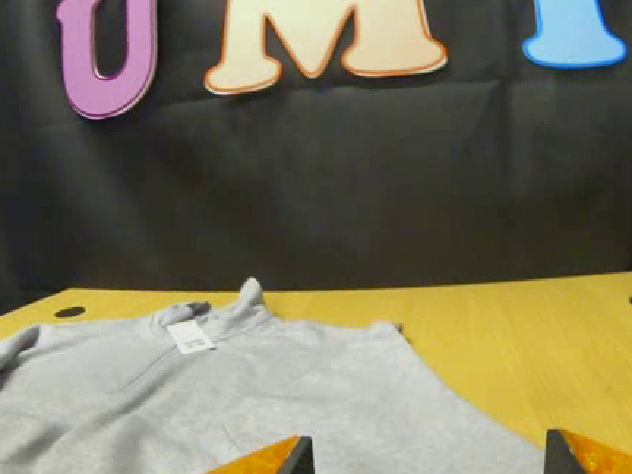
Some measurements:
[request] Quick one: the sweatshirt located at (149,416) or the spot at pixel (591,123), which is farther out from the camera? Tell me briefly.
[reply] The spot at pixel (591,123) is deeper.
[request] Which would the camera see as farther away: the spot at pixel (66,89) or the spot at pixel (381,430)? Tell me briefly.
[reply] That would be the spot at pixel (66,89).
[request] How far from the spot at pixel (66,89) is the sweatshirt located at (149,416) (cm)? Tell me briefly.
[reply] Approximately 73.0 cm.
